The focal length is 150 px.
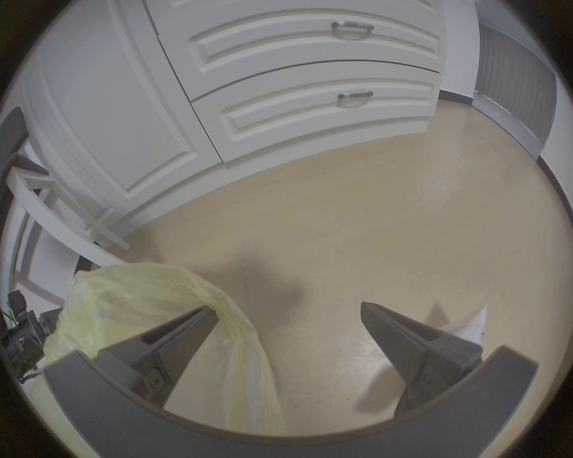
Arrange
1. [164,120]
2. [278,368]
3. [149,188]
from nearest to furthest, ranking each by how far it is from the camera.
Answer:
[278,368]
[164,120]
[149,188]

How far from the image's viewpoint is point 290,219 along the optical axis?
349 mm

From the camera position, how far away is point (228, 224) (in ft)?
1.254

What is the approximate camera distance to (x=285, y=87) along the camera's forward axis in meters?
0.279

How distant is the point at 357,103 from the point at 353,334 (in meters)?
0.542

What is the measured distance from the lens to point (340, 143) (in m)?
0.448

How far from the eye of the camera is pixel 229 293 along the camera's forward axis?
28.8 centimetres

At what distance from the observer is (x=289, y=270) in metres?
0.288

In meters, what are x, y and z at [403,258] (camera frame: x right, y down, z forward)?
(0.220, 0.055, 0.246)

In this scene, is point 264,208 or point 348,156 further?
point 348,156

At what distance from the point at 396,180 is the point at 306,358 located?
0.447 meters

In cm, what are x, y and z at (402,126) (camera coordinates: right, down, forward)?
(42.3, -37.7, 41.9)

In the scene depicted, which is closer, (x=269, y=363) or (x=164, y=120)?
(x=269, y=363)

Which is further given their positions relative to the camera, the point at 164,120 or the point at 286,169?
the point at 286,169

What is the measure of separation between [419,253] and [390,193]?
16.1 centimetres

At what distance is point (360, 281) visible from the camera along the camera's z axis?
0.248 metres

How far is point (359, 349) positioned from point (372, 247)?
0.182 metres

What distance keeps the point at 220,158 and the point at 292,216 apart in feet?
0.861

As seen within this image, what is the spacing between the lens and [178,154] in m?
0.335

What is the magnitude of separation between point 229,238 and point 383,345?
35.2 centimetres

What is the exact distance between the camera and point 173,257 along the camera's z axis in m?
0.366

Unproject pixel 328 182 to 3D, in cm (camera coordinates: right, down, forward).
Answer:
(11.0, -12.4, 38.8)

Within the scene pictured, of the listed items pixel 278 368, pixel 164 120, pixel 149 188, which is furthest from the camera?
pixel 149 188
